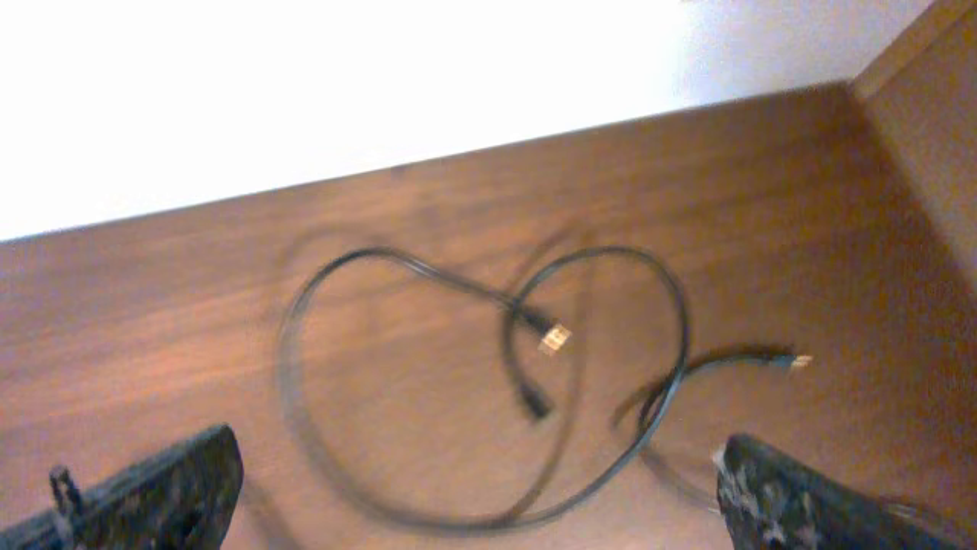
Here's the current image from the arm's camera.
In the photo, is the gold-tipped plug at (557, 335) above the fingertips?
yes
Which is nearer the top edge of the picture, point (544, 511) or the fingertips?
the fingertips
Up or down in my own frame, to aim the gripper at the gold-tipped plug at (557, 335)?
down
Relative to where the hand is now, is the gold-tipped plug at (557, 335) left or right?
right
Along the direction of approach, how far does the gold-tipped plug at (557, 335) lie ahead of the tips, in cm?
25.2
